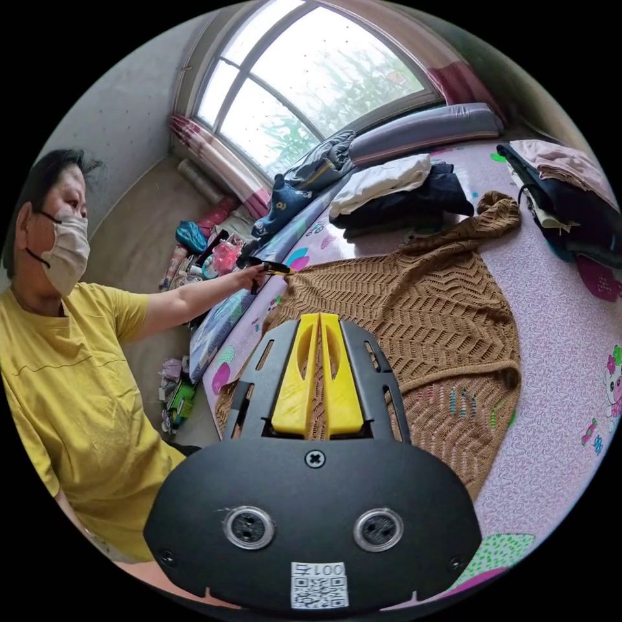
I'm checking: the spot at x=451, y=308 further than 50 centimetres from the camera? No
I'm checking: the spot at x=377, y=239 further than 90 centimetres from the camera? No
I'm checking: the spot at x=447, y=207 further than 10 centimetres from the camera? Yes
